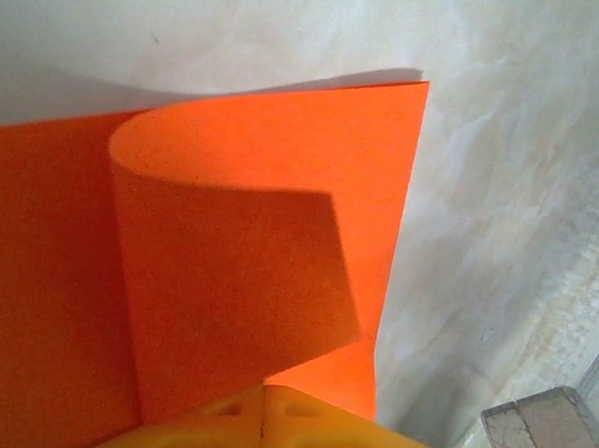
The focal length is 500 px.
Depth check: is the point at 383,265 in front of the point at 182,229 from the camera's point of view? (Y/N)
N
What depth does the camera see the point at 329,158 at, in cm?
The camera is 8.1 cm from the point at 329,158.
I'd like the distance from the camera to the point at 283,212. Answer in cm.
Approximately 7.7 cm.
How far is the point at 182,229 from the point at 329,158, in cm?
About 2.9 cm apart.
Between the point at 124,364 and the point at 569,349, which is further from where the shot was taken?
The point at 569,349 lies farther out.
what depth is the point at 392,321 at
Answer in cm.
Somewhere near 12.6 cm.
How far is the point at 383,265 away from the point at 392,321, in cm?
roughly 2.6 cm
